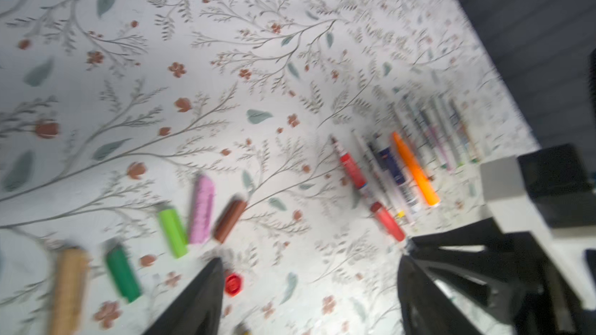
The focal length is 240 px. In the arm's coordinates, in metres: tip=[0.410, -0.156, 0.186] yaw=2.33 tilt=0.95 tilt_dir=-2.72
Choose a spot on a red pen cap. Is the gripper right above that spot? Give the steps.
Red pen cap: at (381, 214)
Spot straight below the gripper: (234, 256)
Gap right in the picture ≈ 0.179 m
Gap up in the picture ≈ 0.043 m
Picture right, in the arm's axes = (cos(yaw), sin(yaw)) = (cos(2.33), sin(2.33)) = (-0.688, 0.725)
Picture up, in the arm's axes = (-sin(yaw), cos(yaw)) = (-0.725, -0.688)
Move = gap right * picture right + gap up * picture up = 0.179 * (-0.688, 0.725) + 0.043 * (-0.725, -0.688) = (-0.154, 0.100) m
New position = tip + move = (0.410, -0.156) + (-0.154, 0.100) = (0.256, -0.056) m
Distance to move = sqrt((-0.154)^2 + 0.100^2) = 0.184 m
Lined up (within 0.02 m)? 0.184 >= 0.02, so no
